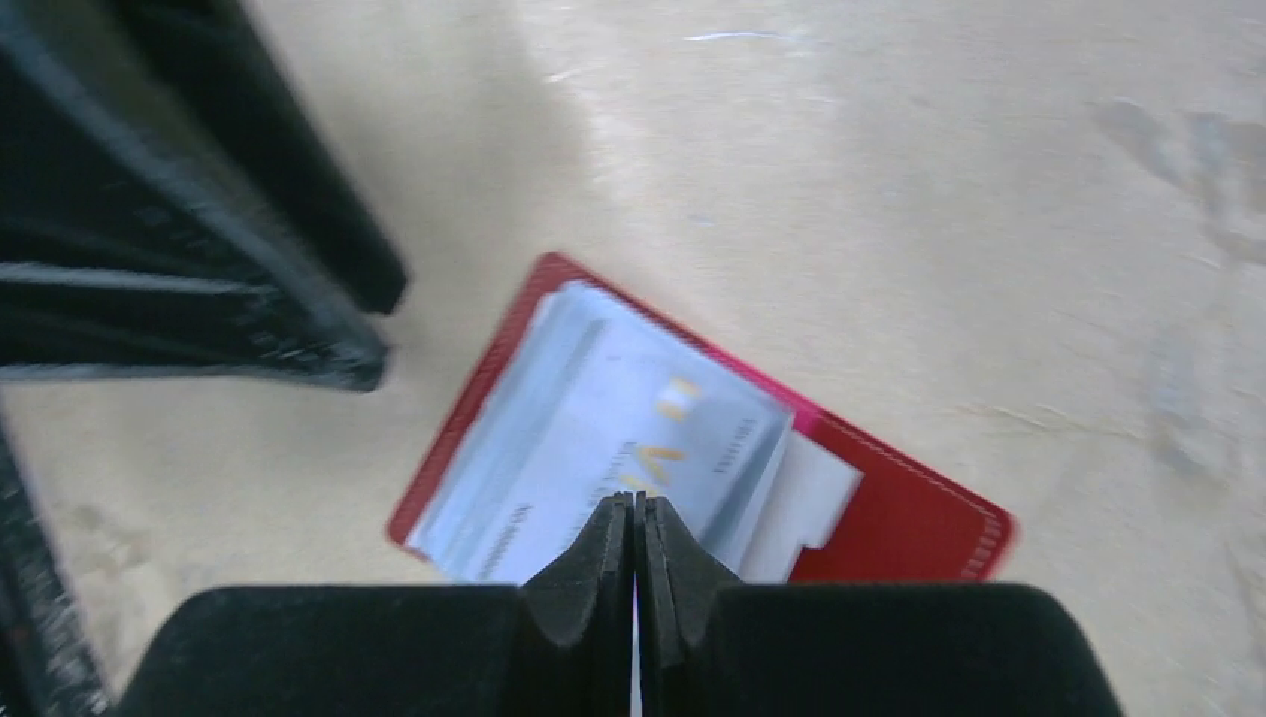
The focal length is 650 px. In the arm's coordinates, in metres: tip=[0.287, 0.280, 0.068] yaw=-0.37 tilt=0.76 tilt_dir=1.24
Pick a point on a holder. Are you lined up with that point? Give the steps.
Holder: at (911, 516)
Where the gripper would land, going straight down: (641, 483)
Gap right in the image ≈ 0.084 m
Gap up in the image ≈ -0.010 m
Image right, in the arm's axes = (cos(yaw), sin(yaw)) = (cos(-0.37), sin(-0.37)) = (0.932, -0.362)
Image up, in the arm's axes = (-sin(yaw), cos(yaw)) = (0.362, 0.932)
Move = gap right * image right + gap up * image up = 0.084 * (0.932, -0.362) + (-0.010) * (0.362, 0.932) = (0.075, -0.040) m
New position = tip + move = (0.287, 0.280) + (0.075, -0.040) = (0.362, 0.240) m
Distance to move = sqrt(0.075^2 + (-0.040)^2) = 0.085 m
Lined up (within 0.02 m)? 0.085 >= 0.02, so no
